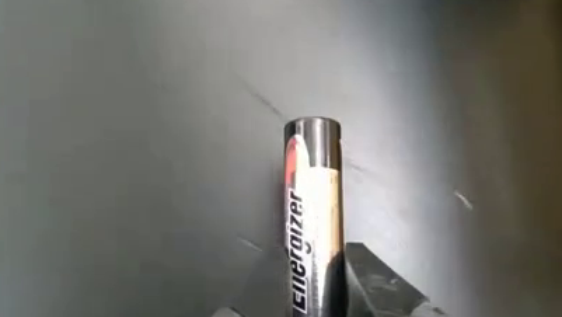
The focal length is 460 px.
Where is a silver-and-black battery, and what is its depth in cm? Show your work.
Pixel: (314, 205)
Edges: (284, 224), (342, 222)
Size in the image = sqrt((342 - 284)^2 + (224 - 222)^2) = 58 px
Real size ≈ 1.4 cm
Distance from the camera = focal length * real size / size in the image = 460 * 1.4 / 58 = 11.1 cm
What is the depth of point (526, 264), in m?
0.12
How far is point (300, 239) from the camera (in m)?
0.11
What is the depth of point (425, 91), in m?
0.14
